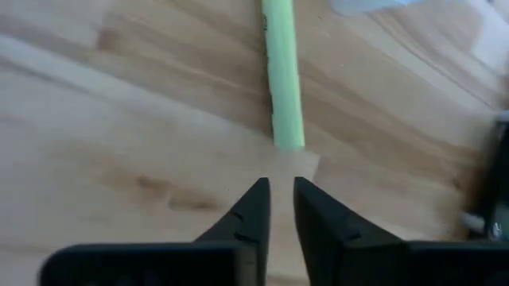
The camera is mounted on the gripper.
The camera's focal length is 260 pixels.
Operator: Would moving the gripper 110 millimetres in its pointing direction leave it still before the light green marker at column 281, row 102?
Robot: nope
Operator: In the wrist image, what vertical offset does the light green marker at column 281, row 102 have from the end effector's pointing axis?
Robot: In the wrist view, the vertical jog that puts the tool tip in line with the light green marker at column 281, row 102 is 24 millimetres up.
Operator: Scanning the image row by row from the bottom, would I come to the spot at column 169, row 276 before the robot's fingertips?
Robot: Yep.
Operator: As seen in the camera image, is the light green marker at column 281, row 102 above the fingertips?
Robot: Yep.
